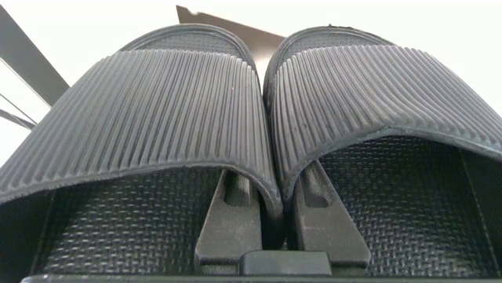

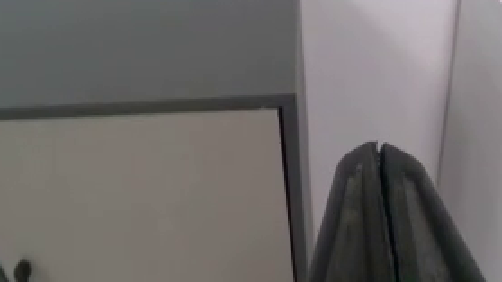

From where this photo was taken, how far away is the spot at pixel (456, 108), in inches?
about 27.7 inches
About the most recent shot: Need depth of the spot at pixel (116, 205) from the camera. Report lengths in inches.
about 19.5 inches
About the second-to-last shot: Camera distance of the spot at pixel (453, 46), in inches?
about 16.9 inches
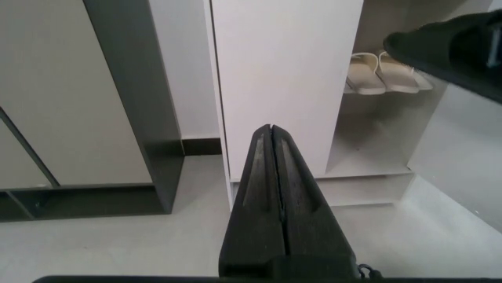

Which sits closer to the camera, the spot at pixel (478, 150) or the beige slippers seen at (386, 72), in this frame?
the spot at pixel (478, 150)
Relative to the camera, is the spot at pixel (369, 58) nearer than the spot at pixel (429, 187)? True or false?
true
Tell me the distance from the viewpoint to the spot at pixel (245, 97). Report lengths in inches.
about 22.2 inches
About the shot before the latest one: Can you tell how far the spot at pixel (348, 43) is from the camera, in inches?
about 28.6 inches
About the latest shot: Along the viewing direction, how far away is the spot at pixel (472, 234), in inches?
about 30.2 inches
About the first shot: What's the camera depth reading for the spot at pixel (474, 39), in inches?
about 16.3 inches
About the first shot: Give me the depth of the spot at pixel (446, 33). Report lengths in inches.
about 16.4 inches
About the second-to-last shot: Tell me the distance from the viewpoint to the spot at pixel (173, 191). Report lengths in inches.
about 18.9 inches
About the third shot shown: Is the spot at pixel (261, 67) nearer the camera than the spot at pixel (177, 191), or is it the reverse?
the spot at pixel (261, 67)
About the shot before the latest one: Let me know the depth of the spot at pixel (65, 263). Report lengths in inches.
about 21.2 inches
